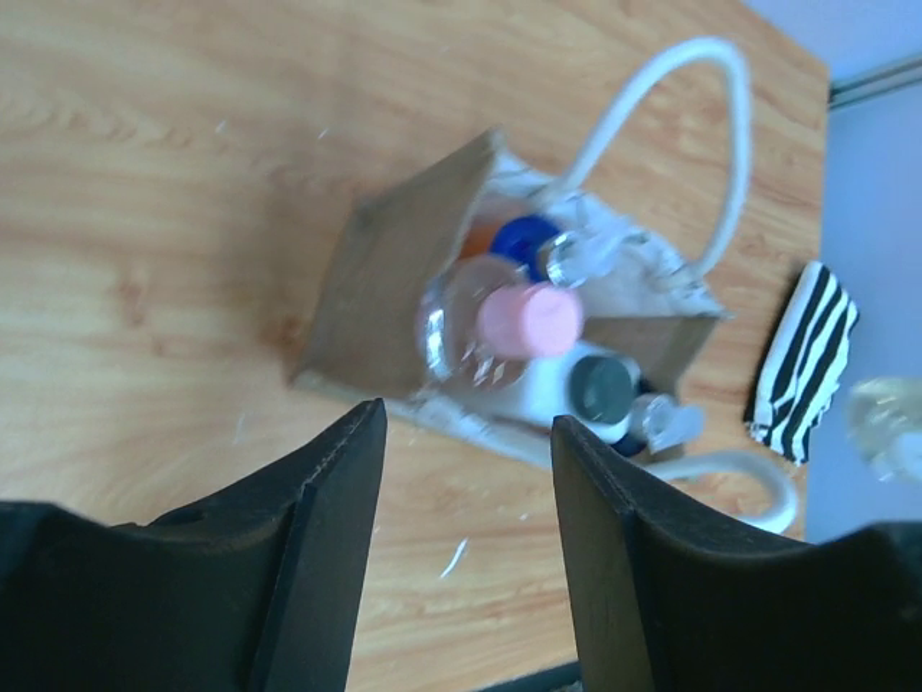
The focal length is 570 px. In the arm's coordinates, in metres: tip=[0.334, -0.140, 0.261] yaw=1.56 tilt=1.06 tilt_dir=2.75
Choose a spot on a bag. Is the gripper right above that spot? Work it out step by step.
Bag: at (381, 289)
Spot straight below the gripper: (257, 397)
Offset right in the picture ≈ 0.039 m
Offset up in the picture ≈ 0.060 m
Picture right, in the arm's axes = (cos(yaw), sin(yaw)) = (cos(1.56), sin(1.56)) = (0.011, 1.000)
Picture up, in the arm's axes = (-sin(yaw), cos(yaw)) = (-1.000, 0.011)
Move = offset right * picture right + offset up * picture up = 0.039 * (0.011, 1.000) + 0.060 * (-1.000, 0.011) = (-0.060, 0.040) m
New position = tip + move = (0.334, -0.140) + (-0.060, 0.040) = (0.274, -0.100) m
Length of the move = sqrt((-0.060)^2 + 0.040^2) = 0.072 m
Lined up (within 0.02 m)? 0.072 >= 0.02, so no
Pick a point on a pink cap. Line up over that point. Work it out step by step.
Pink cap: at (529, 322)
Spot straight below the gripper: (257, 397)
Offset right in the picture ≈ 0.057 m
Offset up in the picture ≈ 0.035 m
Picture right, in the arm's axes = (cos(yaw), sin(yaw)) = (cos(1.56), sin(1.56)) = (0.011, 1.000)
Picture up, in the arm's axes = (-sin(yaw), cos(yaw)) = (-1.000, 0.011)
Move = offset right * picture right + offset up * picture up = 0.057 * (0.011, 1.000) + 0.035 * (-1.000, 0.011) = (-0.034, 0.057) m
New position = tip + move = (0.334, -0.140) + (-0.034, 0.057) = (0.300, -0.083) m
Length of the move = sqrt((-0.034)^2 + 0.057^2) = 0.066 m
Lined up to begin with (within 0.02 m)? 0.066 >= 0.02, so no
